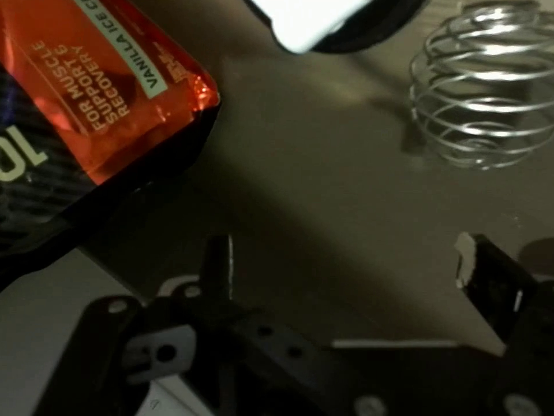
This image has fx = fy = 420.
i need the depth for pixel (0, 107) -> It's roughly 195 millimeters from the lens.
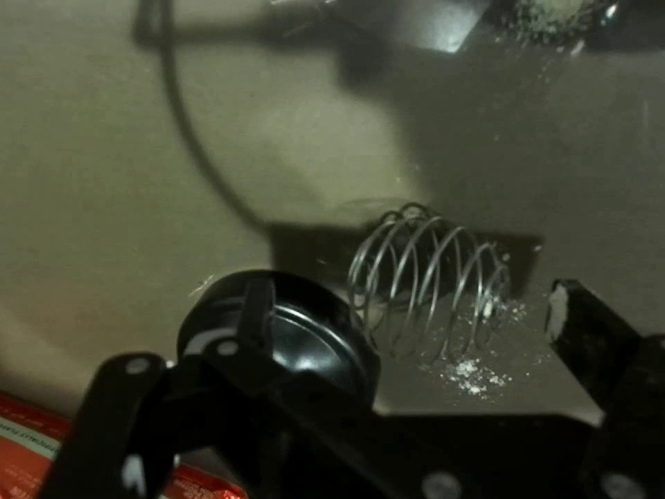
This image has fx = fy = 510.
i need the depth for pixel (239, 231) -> It's roughly 218 millimeters from the lens.
